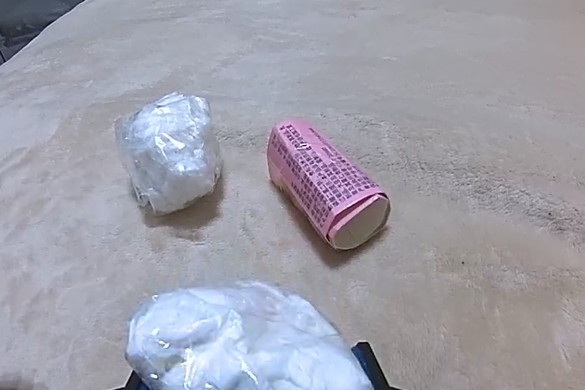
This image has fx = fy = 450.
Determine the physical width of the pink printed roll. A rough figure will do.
31 millimeters
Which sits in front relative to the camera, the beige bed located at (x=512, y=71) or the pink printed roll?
Should be the pink printed roll.
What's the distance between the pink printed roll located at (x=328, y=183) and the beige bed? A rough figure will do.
~206 millimeters
